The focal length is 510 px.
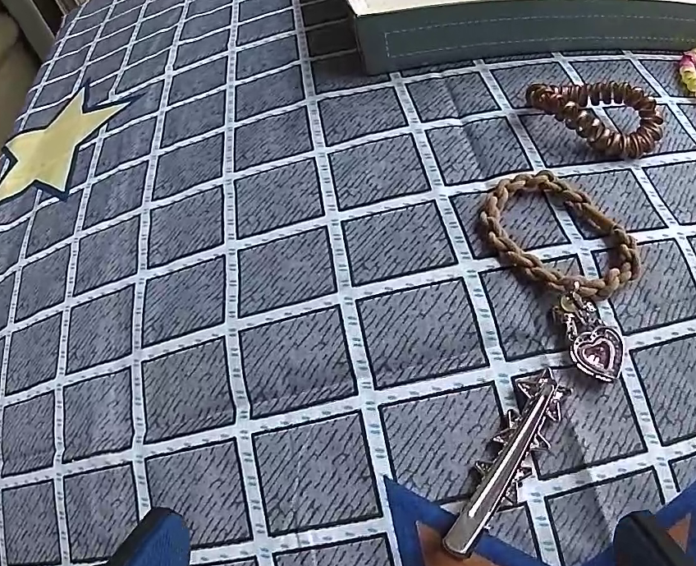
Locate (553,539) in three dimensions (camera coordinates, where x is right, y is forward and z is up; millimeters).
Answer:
(58, 123, -72)

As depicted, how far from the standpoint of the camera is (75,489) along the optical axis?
161 millimetres

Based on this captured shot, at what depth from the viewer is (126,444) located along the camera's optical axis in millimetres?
166

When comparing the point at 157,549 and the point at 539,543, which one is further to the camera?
the point at 539,543

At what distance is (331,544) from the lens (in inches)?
5.32

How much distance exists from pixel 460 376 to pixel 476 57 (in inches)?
6.61

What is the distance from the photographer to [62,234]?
0.766 feet

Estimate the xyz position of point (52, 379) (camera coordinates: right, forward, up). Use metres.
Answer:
(-0.128, 0.189, -0.036)

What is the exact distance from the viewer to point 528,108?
0.210 metres

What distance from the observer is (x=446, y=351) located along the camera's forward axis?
6.26 inches

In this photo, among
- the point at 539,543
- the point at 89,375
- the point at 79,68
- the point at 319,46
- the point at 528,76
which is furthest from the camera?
the point at 79,68

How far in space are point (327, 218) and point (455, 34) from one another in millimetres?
114

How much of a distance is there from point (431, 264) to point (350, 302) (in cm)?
3.1

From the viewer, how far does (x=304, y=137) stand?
22.6cm

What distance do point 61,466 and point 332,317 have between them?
122 mm

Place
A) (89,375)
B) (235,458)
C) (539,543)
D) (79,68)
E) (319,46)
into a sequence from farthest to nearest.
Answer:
1. (79,68)
2. (319,46)
3. (89,375)
4. (235,458)
5. (539,543)

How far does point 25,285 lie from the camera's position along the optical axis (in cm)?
22.4

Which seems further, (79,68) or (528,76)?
(79,68)

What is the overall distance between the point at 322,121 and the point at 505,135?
3.24 inches

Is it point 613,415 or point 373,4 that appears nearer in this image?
point 613,415

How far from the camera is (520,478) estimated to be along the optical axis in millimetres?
131

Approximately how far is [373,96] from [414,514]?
0.605 ft

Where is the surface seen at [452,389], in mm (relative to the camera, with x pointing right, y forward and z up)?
(32, 152, -33)
